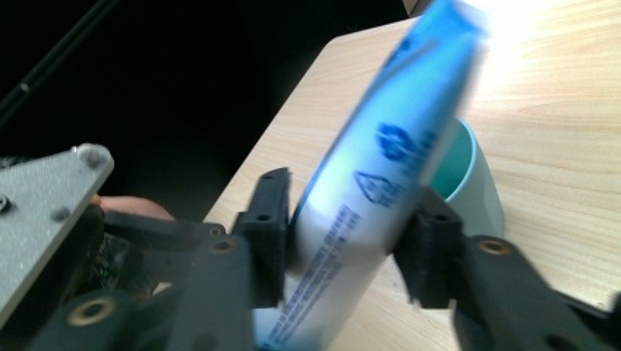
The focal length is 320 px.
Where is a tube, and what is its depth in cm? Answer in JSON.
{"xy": [374, 173], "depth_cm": 7.1}
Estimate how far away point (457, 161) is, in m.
0.231
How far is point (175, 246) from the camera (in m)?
0.147
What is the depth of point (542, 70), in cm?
29.1
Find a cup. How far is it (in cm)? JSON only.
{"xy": [475, 209], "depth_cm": 17.9}
